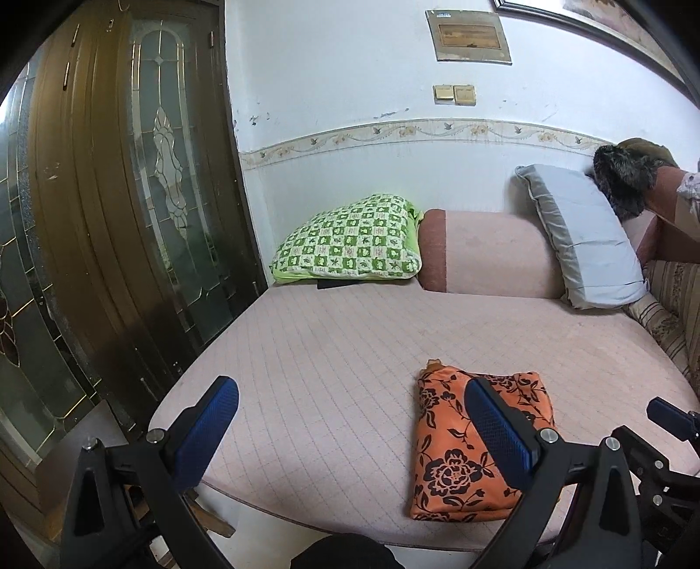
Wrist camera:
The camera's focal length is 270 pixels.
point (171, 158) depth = 80.6 cm.
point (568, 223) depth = 61.7 cm.
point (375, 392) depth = 51.0 cm.
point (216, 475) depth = 37.2 cm.
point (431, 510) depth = 24.9 cm.
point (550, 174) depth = 70.3 cm.
